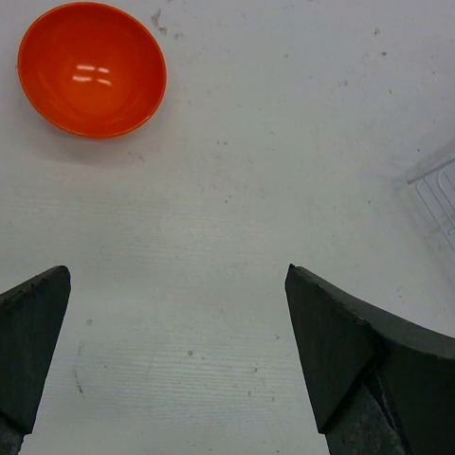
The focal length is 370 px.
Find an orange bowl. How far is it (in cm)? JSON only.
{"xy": [92, 63], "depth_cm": 31.4}
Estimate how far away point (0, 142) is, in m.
0.32
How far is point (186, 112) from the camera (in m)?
0.36
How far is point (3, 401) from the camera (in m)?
0.10
